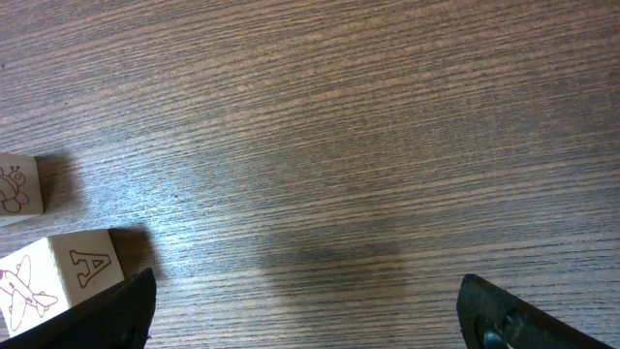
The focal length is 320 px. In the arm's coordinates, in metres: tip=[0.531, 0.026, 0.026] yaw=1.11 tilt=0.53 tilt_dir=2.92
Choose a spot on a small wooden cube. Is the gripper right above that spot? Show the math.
Small wooden cube: pixel (20, 189)
Going straight down, the gripper lands at: (318, 266)
Error right in the image: about -0.138 m
Error up in the image: about 0.030 m
Image right, in the arm's axes = (cos(yaw), sin(yaw)) = (cos(1.11), sin(1.11)) = (0.445, 0.896)
Image up, in the arm's axes = (-sin(yaw), cos(yaw)) = (-0.896, 0.445)
Move = error right * image right + error up * image up = -0.138 * (0.445, 0.896) + 0.030 * (-0.896, 0.445) = (-0.088, -0.110) m
Target = tip + move = (0.531, 0.026) + (-0.088, -0.110) = (0.443, -0.084) m
Distance to move = sqrt((-0.088)^2 + (-0.110)^2) = 0.141 m
Lined up (within 0.02 m)? 0.141 >= 0.02, so no
